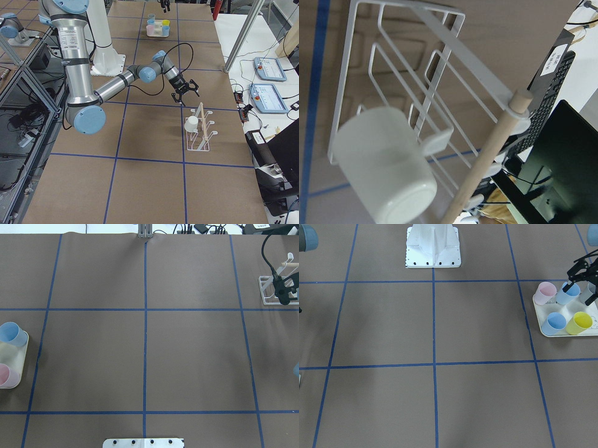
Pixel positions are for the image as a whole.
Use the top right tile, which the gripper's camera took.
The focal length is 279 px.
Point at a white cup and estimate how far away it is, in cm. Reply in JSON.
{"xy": [381, 168], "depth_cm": 22.0}
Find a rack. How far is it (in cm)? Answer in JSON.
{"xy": [472, 70], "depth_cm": 22.6}
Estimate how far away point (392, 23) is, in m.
0.299
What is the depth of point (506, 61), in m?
0.470
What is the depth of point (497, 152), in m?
0.227
